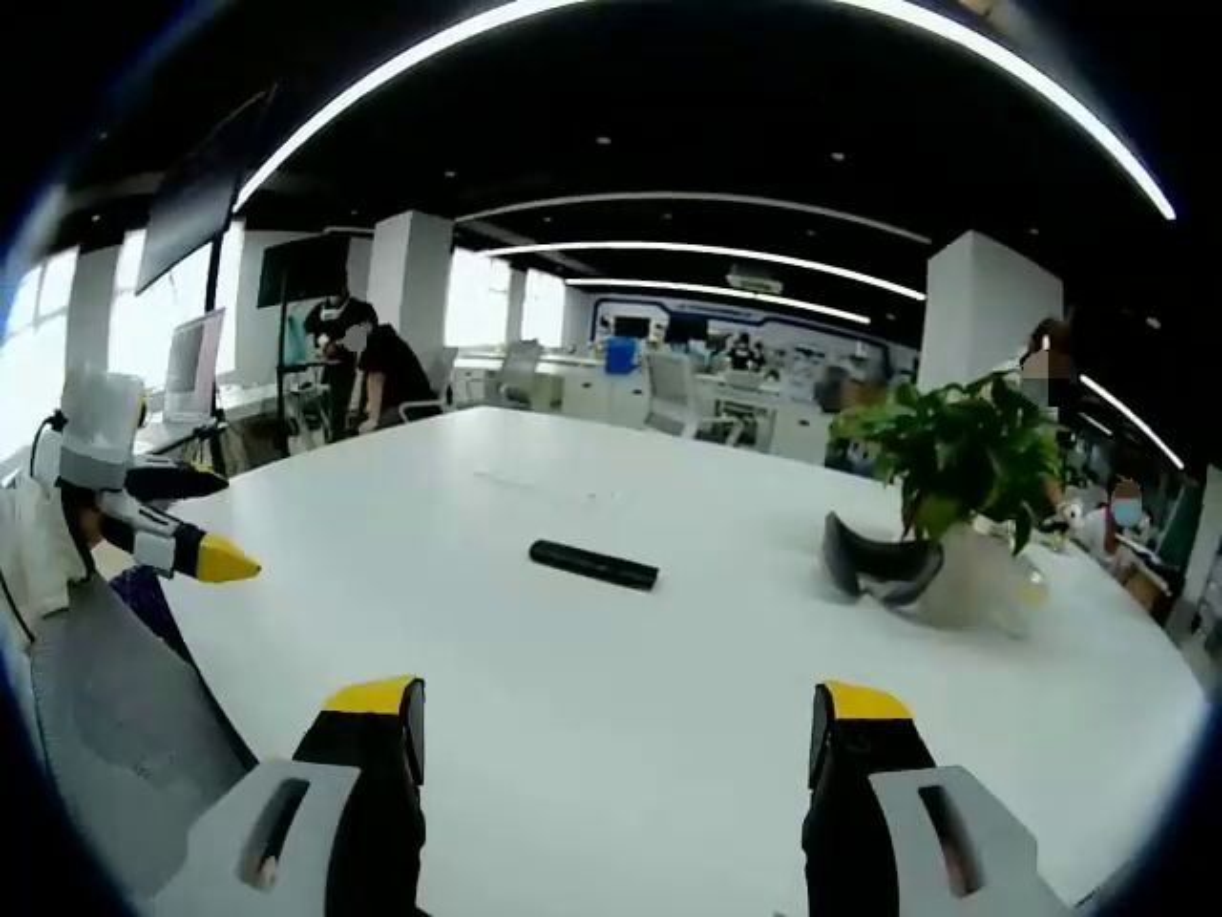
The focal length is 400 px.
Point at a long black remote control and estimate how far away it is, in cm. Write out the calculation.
Position in the image: (592, 564)
Endpoints: (529, 549), (655, 580)
Span in pixels = sqrt((655 - 529)^2 + (580 - 549)^2) = 130 px
True span ≈ 15.2 cm
Depth = focal length * true span / span in pixels = 400 * 15.2 / 130 = 46.8 cm
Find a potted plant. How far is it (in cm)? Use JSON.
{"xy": [940, 459], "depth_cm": 35.0}
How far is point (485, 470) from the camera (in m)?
0.736
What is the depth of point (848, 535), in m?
0.461
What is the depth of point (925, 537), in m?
0.407
